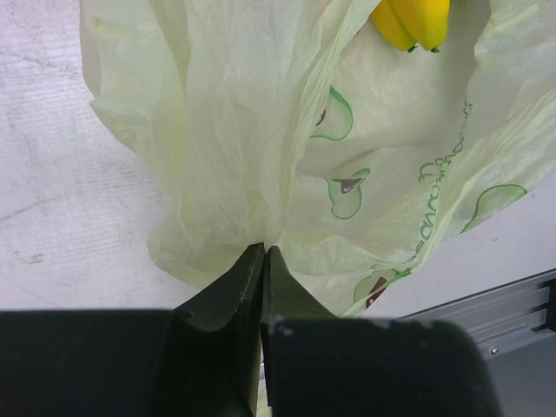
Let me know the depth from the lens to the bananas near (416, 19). 20.9 centimetres or so.
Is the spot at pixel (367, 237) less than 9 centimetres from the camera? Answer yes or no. No
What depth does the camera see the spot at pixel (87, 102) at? The spot at pixel (87, 102) sits about 21.6 centimetres away.
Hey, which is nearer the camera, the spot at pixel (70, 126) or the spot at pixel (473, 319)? That's the spot at pixel (70, 126).
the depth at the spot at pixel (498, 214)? About 33.7 centimetres.
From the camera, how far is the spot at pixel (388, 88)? That's 26.8 centimetres.
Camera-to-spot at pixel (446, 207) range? Maybe 20.9 centimetres.
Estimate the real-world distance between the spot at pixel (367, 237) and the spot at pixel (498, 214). approx 19.6 centimetres
